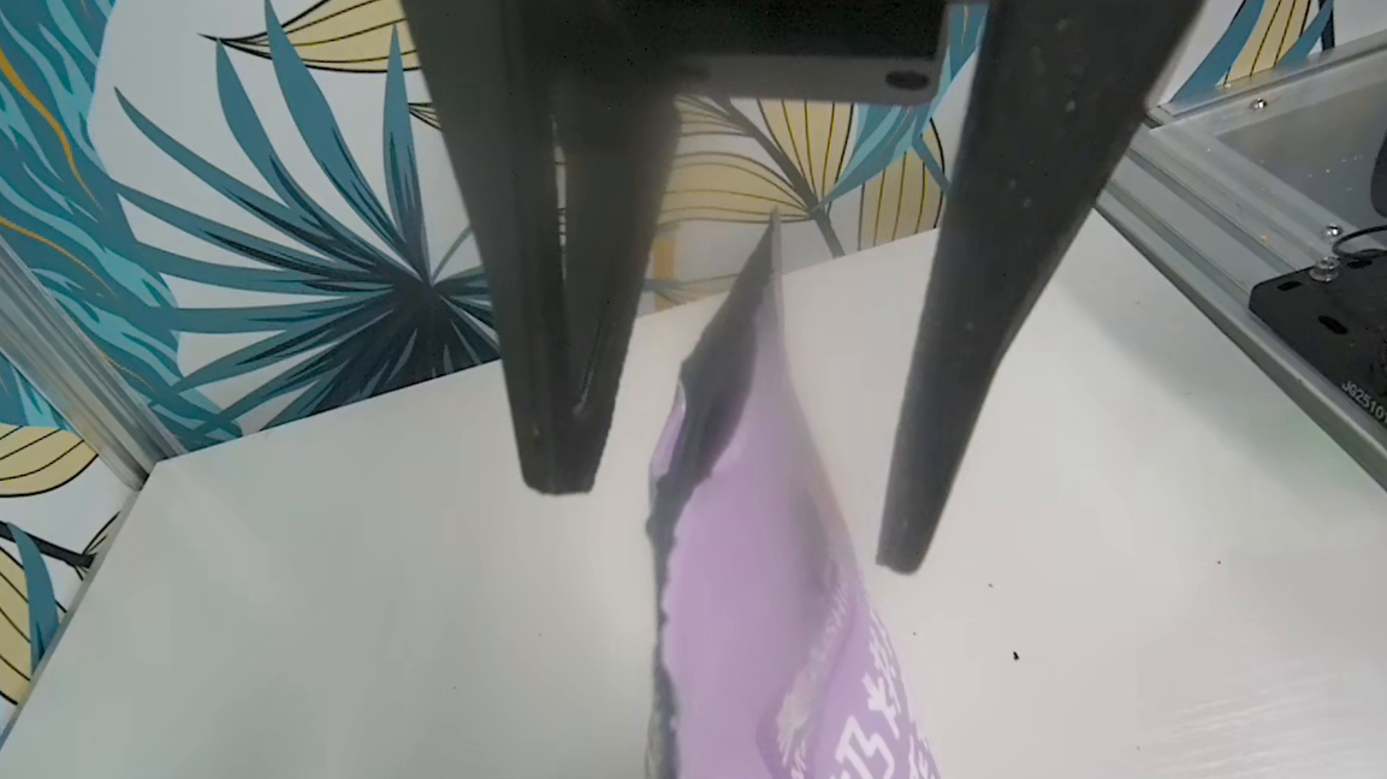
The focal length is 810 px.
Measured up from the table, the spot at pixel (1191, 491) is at 0.0 cm.
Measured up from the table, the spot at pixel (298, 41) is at 21.4 cm.
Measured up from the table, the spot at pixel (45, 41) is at 25.7 cm.
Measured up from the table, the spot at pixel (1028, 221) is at 25.2 cm.
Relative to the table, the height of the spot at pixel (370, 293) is 5.4 cm.
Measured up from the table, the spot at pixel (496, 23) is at 28.0 cm.
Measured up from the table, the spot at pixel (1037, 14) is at 27.1 cm.
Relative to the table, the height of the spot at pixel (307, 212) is 12.1 cm.
